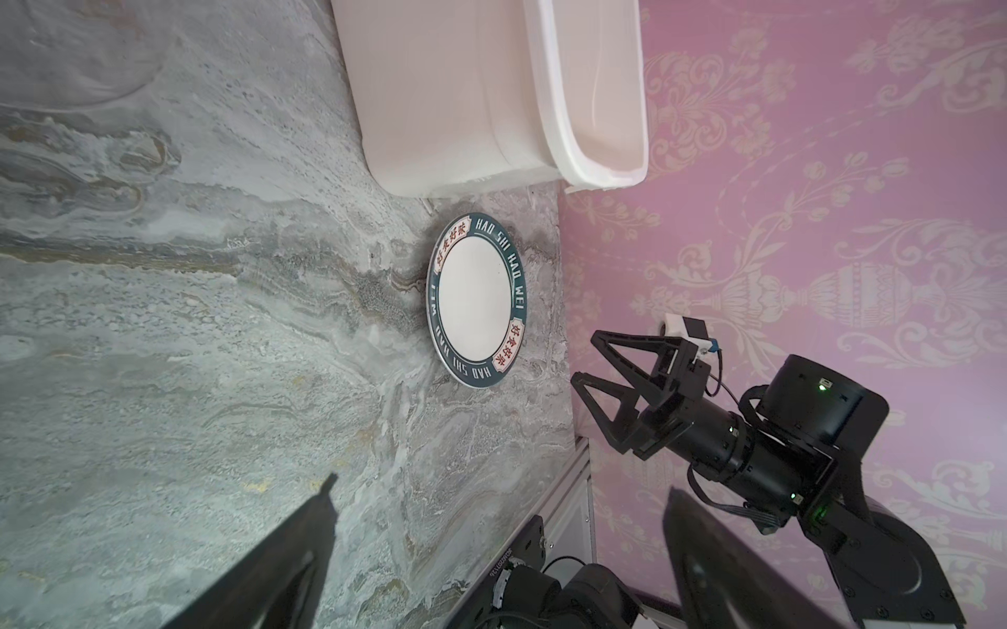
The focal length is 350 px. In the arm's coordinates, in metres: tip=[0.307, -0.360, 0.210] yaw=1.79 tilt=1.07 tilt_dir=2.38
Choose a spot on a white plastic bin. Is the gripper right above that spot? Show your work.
White plastic bin: pixel (498, 90)
Where the gripper would land: (206, 414)
Gap right in the picture ≈ 0.081 m
Gap up in the picture ≈ 0.169 m
Picture right, in the arm's axes = (cos(yaw), sin(yaw)) = (cos(1.79), sin(1.79)) = (-0.217, 0.976)
Picture up, in the arm's axes = (-sin(yaw), cos(yaw)) = (-0.976, -0.217)
Move = gap right · picture right + gap up · picture up = 0.081 · (-0.217, 0.976) + 0.169 · (-0.976, -0.217) = (-0.183, 0.042) m
New position = tip + move = (0.307, -0.360) + (-0.183, 0.042) = (0.124, -0.318) m
Distance to move = √((-0.183)² + 0.042²) = 0.188 m
Lined up (within 0.02 m)? 0.188 ≥ 0.02, so no
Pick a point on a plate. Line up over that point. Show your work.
Plate: pixel (477, 289)
Where the gripper would land: (206, 414)
Gap right in the picture ≈ 0.246 m
Gap up in the picture ≈ 0.085 m
Picture right, in the arm's axes = (cos(yaw), sin(yaw)) = (cos(1.79), sin(1.79)) = (-0.217, 0.976)
Picture up, in the arm's axes = (-sin(yaw), cos(yaw)) = (-0.976, -0.217)
Move = gap right · picture right + gap up · picture up = 0.246 · (-0.217, 0.976) + 0.085 · (-0.976, -0.217) = (-0.136, 0.222) m
New position = tip + move = (0.307, -0.360) + (-0.136, 0.222) = (0.171, -0.138) m
Distance to move = √((-0.136)² + 0.222²) = 0.260 m
Lined up before moving (within 0.02 m)? 0.260 ≥ 0.02, so no
